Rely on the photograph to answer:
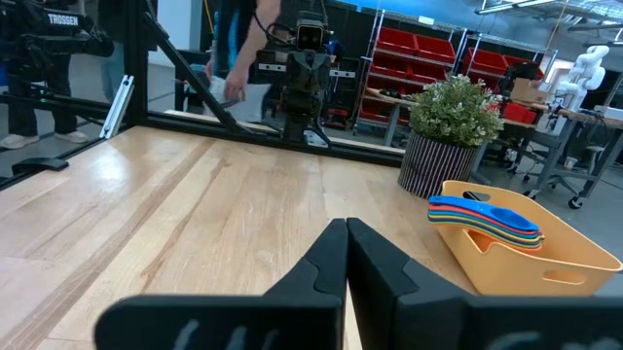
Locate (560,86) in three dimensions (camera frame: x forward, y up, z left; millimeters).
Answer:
(3223, 953, -2573)

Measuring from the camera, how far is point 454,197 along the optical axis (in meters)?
0.44

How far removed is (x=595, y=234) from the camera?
268.3 cm

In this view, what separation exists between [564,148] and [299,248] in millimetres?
3931

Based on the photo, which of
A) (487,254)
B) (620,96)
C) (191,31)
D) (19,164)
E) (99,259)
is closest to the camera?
(99,259)

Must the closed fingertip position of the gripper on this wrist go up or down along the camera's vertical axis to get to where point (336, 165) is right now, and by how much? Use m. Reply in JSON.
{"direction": "up", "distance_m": 0.045}

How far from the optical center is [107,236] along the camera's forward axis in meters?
0.35

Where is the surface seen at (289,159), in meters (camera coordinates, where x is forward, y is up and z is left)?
(0.686, 0.039, 0.049)

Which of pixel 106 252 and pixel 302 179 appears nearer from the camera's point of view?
pixel 106 252

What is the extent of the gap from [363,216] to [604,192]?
4946 millimetres

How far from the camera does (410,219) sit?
526mm

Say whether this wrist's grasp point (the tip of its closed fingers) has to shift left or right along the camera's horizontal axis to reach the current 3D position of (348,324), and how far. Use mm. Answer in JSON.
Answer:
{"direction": "right", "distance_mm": 24}

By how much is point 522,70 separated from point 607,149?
3.946 feet

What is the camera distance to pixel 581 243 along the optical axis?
380mm

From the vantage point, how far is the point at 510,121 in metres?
3.41

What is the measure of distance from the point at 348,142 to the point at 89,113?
61.9 cm

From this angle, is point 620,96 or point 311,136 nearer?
point 311,136

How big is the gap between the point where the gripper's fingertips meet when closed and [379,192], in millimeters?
513

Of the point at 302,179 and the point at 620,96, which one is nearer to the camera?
the point at 302,179

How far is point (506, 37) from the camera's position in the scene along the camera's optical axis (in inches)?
166.76

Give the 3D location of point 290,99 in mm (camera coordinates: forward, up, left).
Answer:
(700, 174, 48)

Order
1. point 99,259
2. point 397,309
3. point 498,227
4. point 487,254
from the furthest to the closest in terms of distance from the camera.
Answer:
point 498,227
point 487,254
point 99,259
point 397,309

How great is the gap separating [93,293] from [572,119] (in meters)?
3.98

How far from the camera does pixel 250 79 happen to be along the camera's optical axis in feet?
1.85

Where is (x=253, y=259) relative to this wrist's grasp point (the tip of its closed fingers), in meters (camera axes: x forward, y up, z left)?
(0.252, -0.075, 0.078)

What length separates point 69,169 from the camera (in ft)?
1.54

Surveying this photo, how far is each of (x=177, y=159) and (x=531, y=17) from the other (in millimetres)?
5245
